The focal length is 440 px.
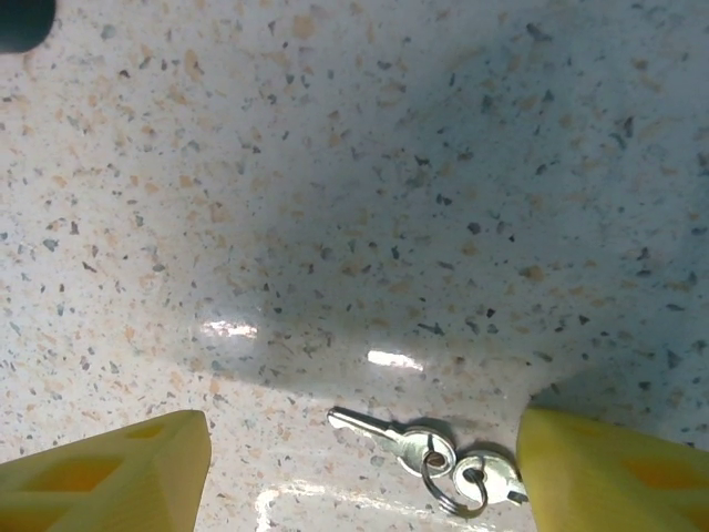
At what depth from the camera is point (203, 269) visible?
0.10 meters

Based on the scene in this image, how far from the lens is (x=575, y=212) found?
76 mm

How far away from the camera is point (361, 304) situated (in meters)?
0.09

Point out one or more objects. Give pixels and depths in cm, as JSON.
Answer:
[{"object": "worktop", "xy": [331, 166], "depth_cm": 8.5}, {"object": "key", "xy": [377, 430], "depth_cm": 10.1}]

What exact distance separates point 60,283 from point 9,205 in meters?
0.02

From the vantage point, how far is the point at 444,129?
0.08 m

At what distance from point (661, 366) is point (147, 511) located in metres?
0.10

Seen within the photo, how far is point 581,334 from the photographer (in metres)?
0.08

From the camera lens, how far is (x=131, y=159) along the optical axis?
95 mm

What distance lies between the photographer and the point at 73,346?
11.8 cm

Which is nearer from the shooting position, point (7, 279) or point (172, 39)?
point (172, 39)

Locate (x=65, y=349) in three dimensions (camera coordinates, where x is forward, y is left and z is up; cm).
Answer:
(12.0, 8.1, -2.2)

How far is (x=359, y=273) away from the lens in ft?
0.30

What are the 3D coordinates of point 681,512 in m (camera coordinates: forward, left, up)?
(0.057, -0.043, -0.032)

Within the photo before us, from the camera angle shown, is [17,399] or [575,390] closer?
[575,390]

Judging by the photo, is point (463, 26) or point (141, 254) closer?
point (463, 26)

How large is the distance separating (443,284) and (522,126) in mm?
32

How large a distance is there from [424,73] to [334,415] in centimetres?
7.6
